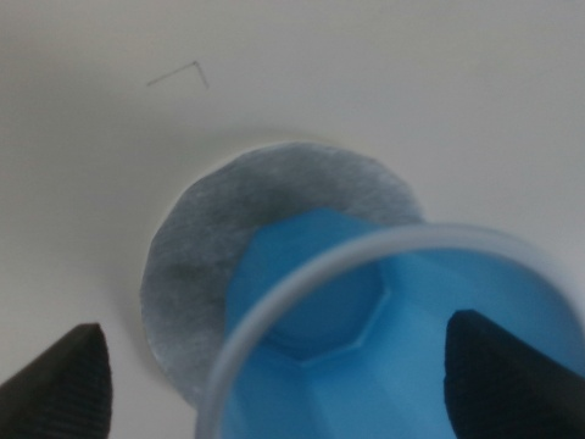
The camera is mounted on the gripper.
* **range to the surface at 154,179:** 0.162 metres
* **distance from camera to the mat near 228,232:** 0.170 metres
* **measured depth of the surface at 318,249:** 0.178 metres
* **cup (x, y):** 361,306
